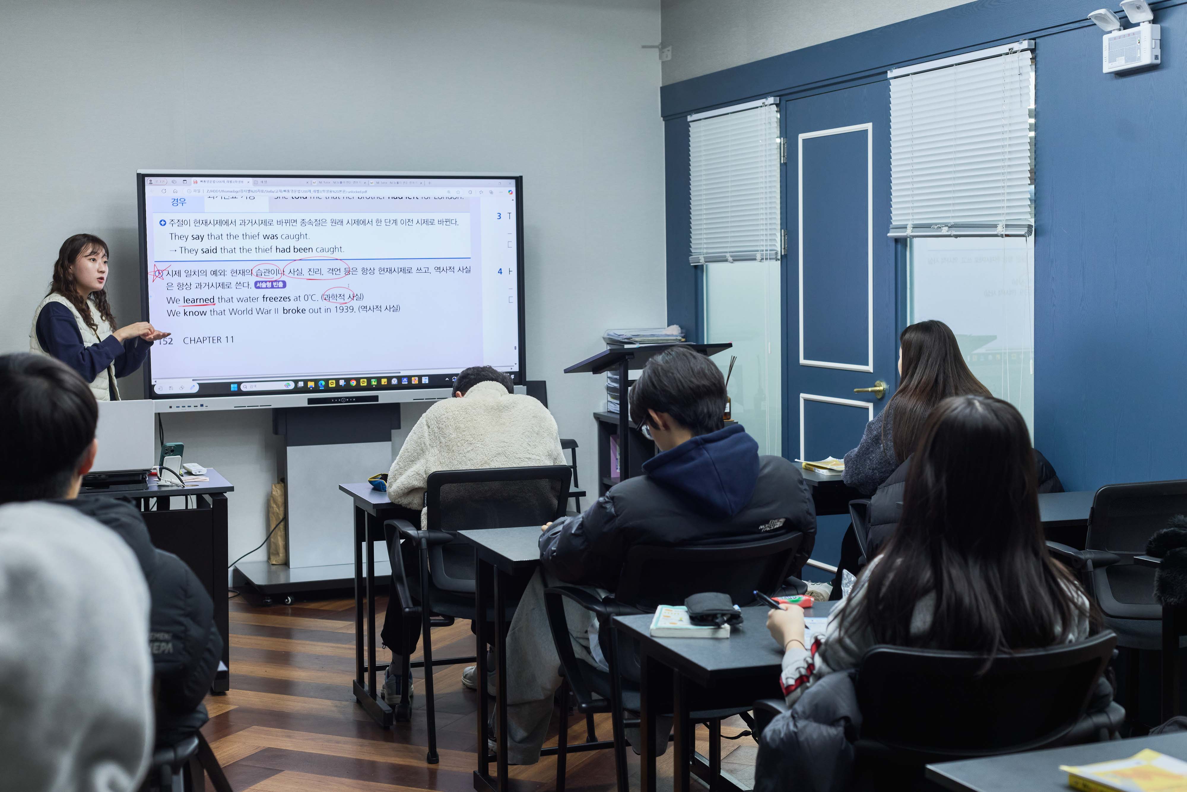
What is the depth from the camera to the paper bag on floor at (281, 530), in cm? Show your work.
Edges: (276, 482), (277, 564)
Actual span across the line of sight ≈ 39.6 cm
Span in pixels = sqrt((277 - 276)^2 + (564 - 482)^2) = 82 px
Focal length ≈ 1080 px
Distance = focal length * actual span / span in pixels = 1080 * 39.6 / 82 = 521.6 cm
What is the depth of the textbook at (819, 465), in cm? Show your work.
Edges: (800, 462), (844, 465)
Actual span across the line of sight ≈ 16.1 cm
Span in pixels = sqrt((844 - 800)^2 + (465 - 462)^2) = 44 px
Distance = focal length * actual span / span in pixels = 1080 * 16.1 / 44 = 395.2 cm
